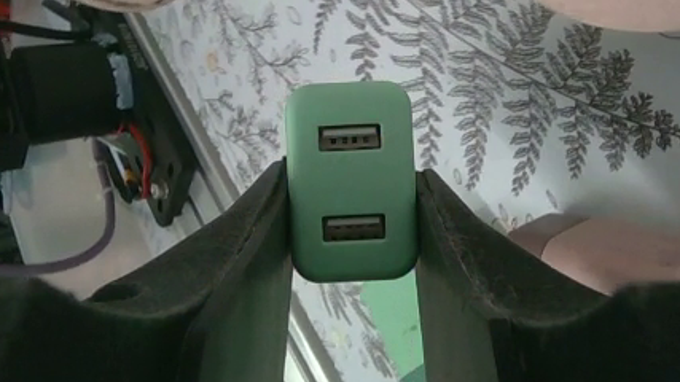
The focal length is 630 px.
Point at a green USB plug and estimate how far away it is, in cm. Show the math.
Position in the image: (351, 169)
Endpoints: (346, 83), (357, 280)
Size in pixels = √((357 - 346)² + (280 - 83)²) = 197 px
Real size ≈ 3.9 cm
Distance from the camera = focal length × real size / size in pixels = 630 × 3.9 / 197 = 12.5 cm
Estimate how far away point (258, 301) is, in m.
0.070
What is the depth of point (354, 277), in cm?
12.4
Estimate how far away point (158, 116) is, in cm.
36.9
